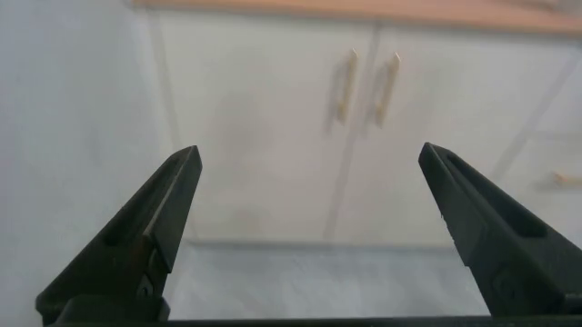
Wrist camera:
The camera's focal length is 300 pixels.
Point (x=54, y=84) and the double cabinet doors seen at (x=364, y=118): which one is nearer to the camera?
point (x=54, y=84)

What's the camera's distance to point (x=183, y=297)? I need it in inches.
~35in

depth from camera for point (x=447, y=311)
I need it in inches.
~36in

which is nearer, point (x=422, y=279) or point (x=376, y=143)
point (x=376, y=143)

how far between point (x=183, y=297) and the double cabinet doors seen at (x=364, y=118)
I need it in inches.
~29in

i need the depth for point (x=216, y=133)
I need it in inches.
~26in

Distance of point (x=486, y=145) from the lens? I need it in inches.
~28in

